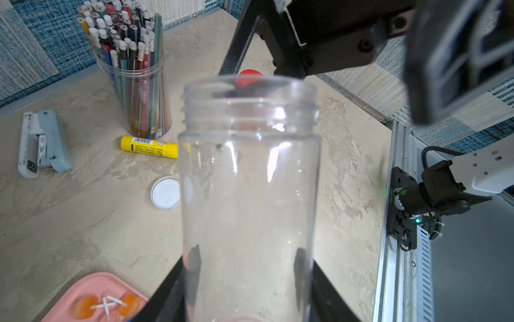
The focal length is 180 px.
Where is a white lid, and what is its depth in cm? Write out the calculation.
Pixel: (165, 195)
Edges: (165, 176), (165, 210)
Size in the image = 210 − 176 = 34 px
Real size ≈ 5.5 cm
Distance from the camera = focal length × real size / size in the image = 180 × 5.5 / 34 = 29.1 cm
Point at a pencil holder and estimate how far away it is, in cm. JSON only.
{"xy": [140, 86], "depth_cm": 24.3}
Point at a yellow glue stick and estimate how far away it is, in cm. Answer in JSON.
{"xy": [136, 144], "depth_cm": 30.9}
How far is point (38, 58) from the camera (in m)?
0.324
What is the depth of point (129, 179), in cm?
30.3
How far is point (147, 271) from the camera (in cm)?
25.6
